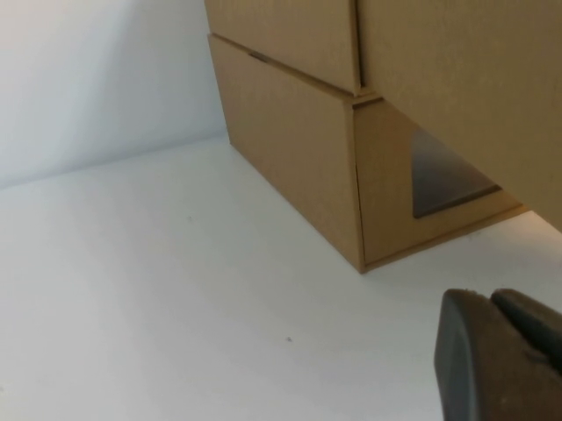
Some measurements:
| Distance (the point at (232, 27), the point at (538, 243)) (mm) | 364 |
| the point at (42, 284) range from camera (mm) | 511 |
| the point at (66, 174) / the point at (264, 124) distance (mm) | 351 |
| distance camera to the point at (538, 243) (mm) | 429 |
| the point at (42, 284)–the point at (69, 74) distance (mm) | 304 |
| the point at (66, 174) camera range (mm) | 754 |
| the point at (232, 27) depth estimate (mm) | 564 |
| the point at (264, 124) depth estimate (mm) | 551 |
